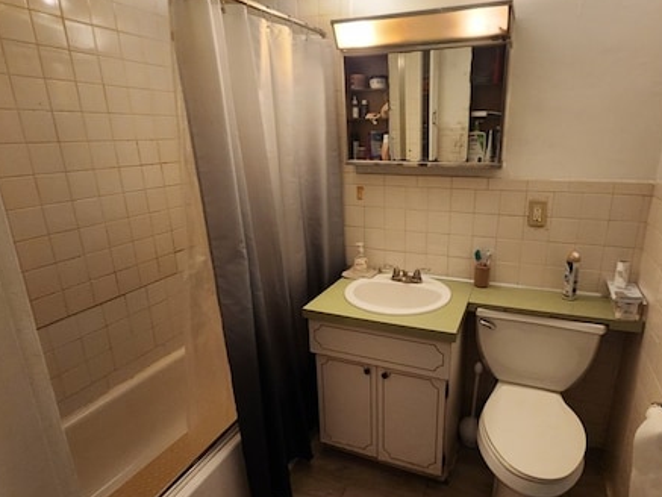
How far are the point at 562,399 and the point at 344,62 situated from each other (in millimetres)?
1772

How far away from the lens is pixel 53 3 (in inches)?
60.6

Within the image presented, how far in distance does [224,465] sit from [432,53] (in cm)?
181

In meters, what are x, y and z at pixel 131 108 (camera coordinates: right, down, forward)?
(-0.88, -0.62, 1.83)

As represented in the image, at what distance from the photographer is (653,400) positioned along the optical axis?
118 cm

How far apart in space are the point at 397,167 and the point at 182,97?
991 millimetres

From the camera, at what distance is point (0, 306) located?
73cm

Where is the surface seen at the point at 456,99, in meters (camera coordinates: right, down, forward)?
(0.54, -0.63, 1.60)

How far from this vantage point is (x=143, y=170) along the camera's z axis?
1.92 metres

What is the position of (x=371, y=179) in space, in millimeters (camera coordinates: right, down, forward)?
(213, -341, 1913)

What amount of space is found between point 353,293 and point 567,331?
0.91m

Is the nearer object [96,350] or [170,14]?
[170,14]

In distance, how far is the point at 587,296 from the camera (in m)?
1.59

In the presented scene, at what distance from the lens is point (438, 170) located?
175cm

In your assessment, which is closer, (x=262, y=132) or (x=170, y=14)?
(x=170, y=14)

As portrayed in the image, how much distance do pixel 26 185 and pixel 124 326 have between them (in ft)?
2.38

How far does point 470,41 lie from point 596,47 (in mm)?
469

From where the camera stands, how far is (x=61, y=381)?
1702mm

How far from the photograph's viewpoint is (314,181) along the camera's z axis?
1850 millimetres

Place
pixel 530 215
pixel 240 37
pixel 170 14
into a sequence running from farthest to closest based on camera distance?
pixel 530 215 → pixel 240 37 → pixel 170 14

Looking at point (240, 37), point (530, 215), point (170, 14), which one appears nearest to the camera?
point (170, 14)

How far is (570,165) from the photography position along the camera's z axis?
60.1 inches

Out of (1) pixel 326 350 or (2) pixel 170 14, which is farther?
(1) pixel 326 350
